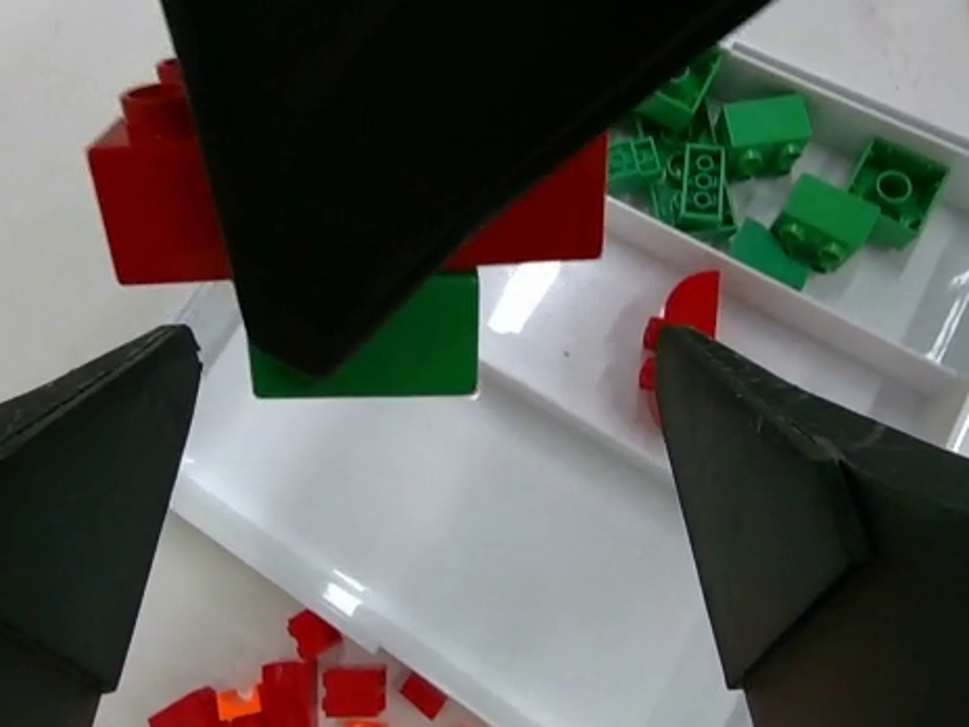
- Please say whether the tiny green lego located at column 823, row 222 is too wide for gripper fingers that open to 3 in.
- No.
- is the tiny green lego located at column 823, row 222 left or right of the white tray located at column 493, row 535 in this picture?
- Right.
- In the frame, which way do you look from the tiny green lego located at column 823, row 222 to find the white tray located at column 493, row 535: down or up?
- Down.
- Looking at the picture, would you say the green lego brick located at column 901, row 180 is left or right of the white tray located at column 493, row 535?
- Right.
- Regarding the picture, is the white tray located at column 493, row 535 down or up from the green lego brick located at column 901, row 180?
- Down.
